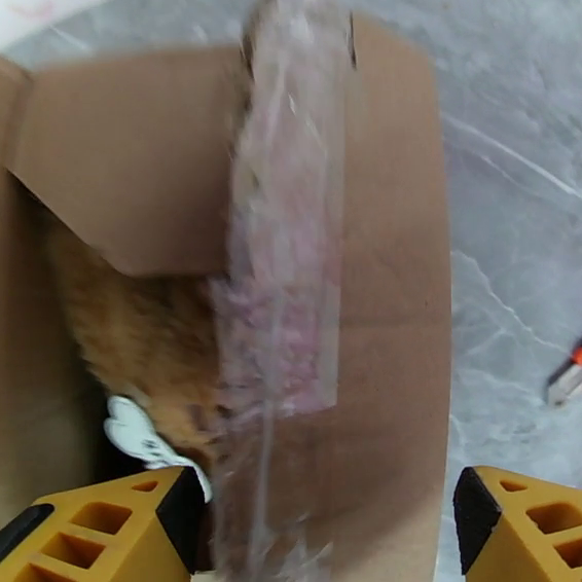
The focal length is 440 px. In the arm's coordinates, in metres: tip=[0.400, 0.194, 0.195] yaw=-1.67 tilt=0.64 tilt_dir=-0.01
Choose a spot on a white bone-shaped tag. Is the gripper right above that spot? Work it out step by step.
White bone-shaped tag: at (131, 431)
Where the gripper would land: (336, 488)
Error right in the image ≈ -0.085 m
Error up in the image ≈ -0.004 m
Image right, in the arm's axes = (cos(yaw), sin(yaw)) = (cos(-1.67), sin(-1.67)) = (-0.099, -0.995)
Image up, in the arm's axes = (-sin(yaw), cos(yaw)) = (0.995, -0.099)
Move = error right × image right + error up × image up = -0.085 × (-0.099, -0.995) + (-0.004) × (0.995, -0.099) = (0.004, 0.085) m
Goal = tip + move = (0.400, 0.194) + (0.004, 0.085) = (0.404, 0.279) m
Distance to move = √(0.004² + 0.085²) = 0.085 m
Lined up (within 0.02 m)? 0.085 ≥ 0.02, so no
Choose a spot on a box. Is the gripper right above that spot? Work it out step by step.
Box: at (119, 140)
Where the gripper would land: (336, 488)
Error right in the image ≈ -0.057 m
Error up in the image ≈ 0.086 m
Image right, in the arm's axes = (cos(yaw), sin(yaw)) = (cos(-1.67), sin(-1.67)) = (-0.099, -0.995)
Image up, in the arm's axes = (-sin(yaw), cos(yaw)) = (0.995, -0.099)
Move = error right × image right + error up × image up = -0.057 × (-0.099, -0.995) + 0.086 × (0.995, -0.099) = (0.091, 0.048) m
Goal = tip + move = (0.400, 0.194) + (0.091, 0.048) = (0.491, 0.242) m
Distance to move = √(0.091² + 0.048²) = 0.103 m
Lined up (within 0.02 m)? 0.103 ≥ 0.02, so no
